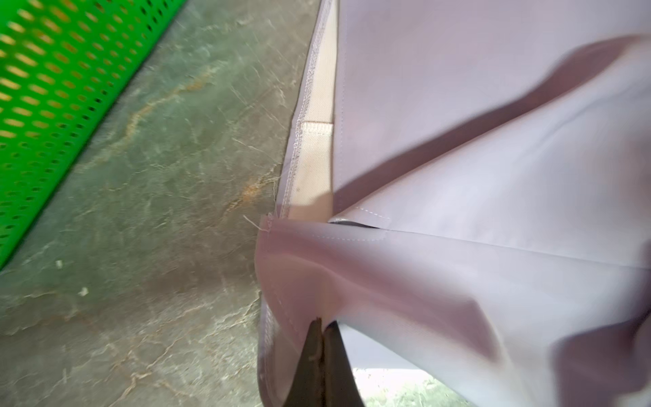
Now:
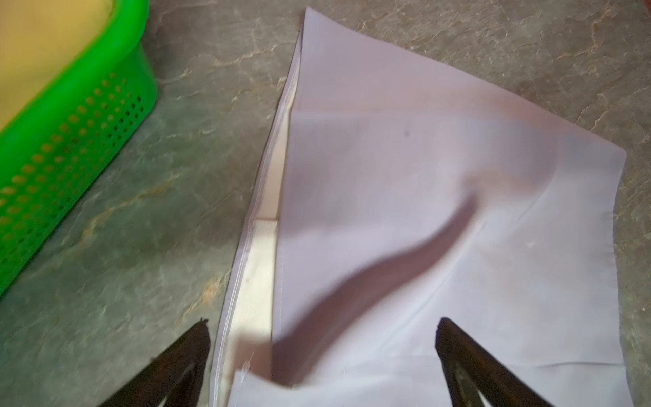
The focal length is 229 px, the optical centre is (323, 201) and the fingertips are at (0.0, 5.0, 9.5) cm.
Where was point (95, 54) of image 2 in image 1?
out of view
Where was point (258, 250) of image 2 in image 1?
[309, 156]
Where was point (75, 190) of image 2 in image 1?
[116, 76]
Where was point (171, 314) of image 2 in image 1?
[212, 212]
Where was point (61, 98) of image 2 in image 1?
out of view
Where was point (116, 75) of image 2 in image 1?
out of view
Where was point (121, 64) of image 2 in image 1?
out of view
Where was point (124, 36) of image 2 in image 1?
out of view
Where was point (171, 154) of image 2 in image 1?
[208, 47]
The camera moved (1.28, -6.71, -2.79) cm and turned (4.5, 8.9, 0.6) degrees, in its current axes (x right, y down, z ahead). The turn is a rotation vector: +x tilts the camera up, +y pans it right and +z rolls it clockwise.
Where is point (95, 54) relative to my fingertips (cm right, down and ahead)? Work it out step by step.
Same point in image 1: out of view, so can't triangulate
Depth ≈ 12.9 cm
Right of the camera ≈ -12.9 cm
Down from the camera ≈ -7.8 cm
Offset = (right, down, depth) - fingertips = (-12.9, -7.8, 12.9) - (0.0, 5.0, 9.5) = (-12.9, -12.8, 3.4) cm
Between the fingers? no
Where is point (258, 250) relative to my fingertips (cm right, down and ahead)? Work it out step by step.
Same point in image 1: (309, 156)
Lens distortion: small
Corrected for the turn = (309, 156) rotated by (-4.5, -8.9, -0.6) degrees = (273, 174)
Shift in y = 174 - 250 = -76 px
Pixels from centre = 174 - 201 = -27 px
Depth = (focal length · move down - pixels from centre · move ahead) / shift = (229 · (-6.71) - (-27) · (-2.79)) / (-76) = (-1536.59 - 75.33) / (-76) = -1611.92 / (-76) = 21.2 cm
Right of the camera ≈ -6.0 cm
Down from the camera ≈ 4.3 cm
Offset = (right, down, depth) - fingertips = (-6.0, 4.3, 21.2) - (0.0, 5.0, 9.5) = (-6.0, -0.7, 11.7) cm
Between the fingers? no
